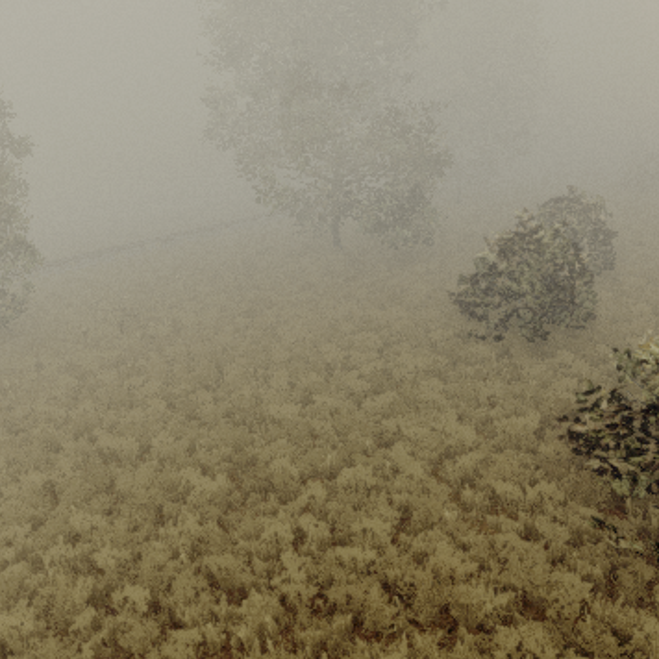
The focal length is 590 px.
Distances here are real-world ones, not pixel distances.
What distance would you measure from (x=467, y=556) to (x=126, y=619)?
492cm

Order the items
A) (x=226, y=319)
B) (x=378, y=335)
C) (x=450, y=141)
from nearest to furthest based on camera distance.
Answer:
(x=378, y=335), (x=226, y=319), (x=450, y=141)

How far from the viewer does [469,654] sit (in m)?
7.59

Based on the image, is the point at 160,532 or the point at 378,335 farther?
the point at 378,335

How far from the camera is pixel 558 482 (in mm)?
11021

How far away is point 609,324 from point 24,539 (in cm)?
1520

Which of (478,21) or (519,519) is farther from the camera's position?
(478,21)

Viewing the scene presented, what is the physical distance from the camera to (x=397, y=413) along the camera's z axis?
13372mm

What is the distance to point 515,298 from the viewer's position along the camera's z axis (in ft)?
56.8

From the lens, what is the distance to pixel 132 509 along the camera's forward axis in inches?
416

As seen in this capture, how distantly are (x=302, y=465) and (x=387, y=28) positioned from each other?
984 inches

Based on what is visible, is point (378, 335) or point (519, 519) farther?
point (378, 335)

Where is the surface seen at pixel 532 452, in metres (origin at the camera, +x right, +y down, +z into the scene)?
(3.78, 2.25, 12.34)

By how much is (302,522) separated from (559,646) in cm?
375

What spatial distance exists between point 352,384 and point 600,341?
7.24m

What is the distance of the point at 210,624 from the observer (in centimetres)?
809

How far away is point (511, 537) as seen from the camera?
9.38 metres

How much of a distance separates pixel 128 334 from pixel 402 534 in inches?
546

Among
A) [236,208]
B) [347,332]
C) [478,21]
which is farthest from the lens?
[236,208]

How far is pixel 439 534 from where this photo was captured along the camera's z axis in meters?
9.72
